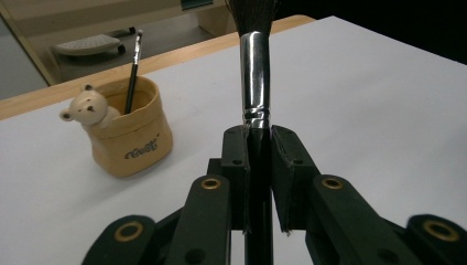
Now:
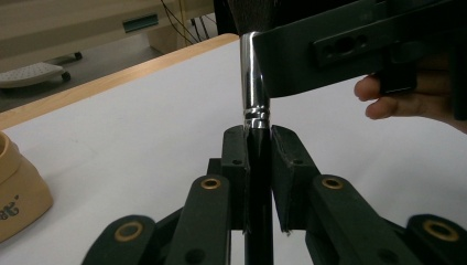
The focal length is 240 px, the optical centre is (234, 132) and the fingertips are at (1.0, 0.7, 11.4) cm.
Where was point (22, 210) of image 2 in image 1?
[159, 146]
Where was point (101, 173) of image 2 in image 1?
[207, 128]
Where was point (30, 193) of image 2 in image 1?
[164, 134]
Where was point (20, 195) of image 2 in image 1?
[160, 134]
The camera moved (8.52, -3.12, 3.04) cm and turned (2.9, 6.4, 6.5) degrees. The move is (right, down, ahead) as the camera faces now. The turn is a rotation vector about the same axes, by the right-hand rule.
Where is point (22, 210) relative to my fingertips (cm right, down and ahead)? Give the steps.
In image 1: (159, 146)
Lens distortion: small
Without the rotation = (159, 146) rotated by (-2.9, -6.4, -6.5) degrees = (131, 169)
Shift in x = 131 - 22 = 109 px
Pixels from centre = 131 - 234 = -103 px
Depth = (focal length * move right - pixels from centre * move ahead) / shift = (240 * 8.52 - (-103) * 3.04) / 109 = (2044.8 - (-313.12)) / 109 = 2357.92 / 109 = 21.6 cm
Right of the camera = (x - centre x) * depth / focal length = (22 - 234) * 21.6 / 240 = -19.1 cm
Down from the camera = (y - centre y) * depth / focal length = (210 - 132) * 21.6 / 240 = 7.0 cm
From the fingertips = (right, down, depth) - fingertips = (-19.1, 7.0, 21.6) - (1.0, 0.7, 11.4) = (-20.1, 6.3, 10.2) cm
Between the fingers? no
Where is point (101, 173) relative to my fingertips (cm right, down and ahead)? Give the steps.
In image 1: (207, 128)
Lens distortion: small
Without the rotation = (207, 128) rotated by (-2.9, -6.4, -6.5) degrees = (180, 145)
Shift in x = 180 - 101 = 79 px
Pixels from centre = 180 - 234 = -54 px
Depth = (focal length * move right - pixels from centre * move ahead) / shift = (240 * 8.52 - (-54) * 3.04) / 79 = (2044.8 - (-164.16)) / 79 = 2208.96 / 79 = 28.0 cm
Right of the camera = (x - centre x) * depth / focal length = (101 - 234) * 28.0 / 240 = -15.5 cm
Down from the camera = (y - centre y) * depth / focal length = (173 - 132) * 28.0 / 240 = 4.8 cm
From the fingertips = (right, down, depth) - fingertips = (-15.5, 4.8, 28.0) - (1.0, 0.7, 11.4) = (-16.5, 4.1, 16.6) cm
Between the fingers? no
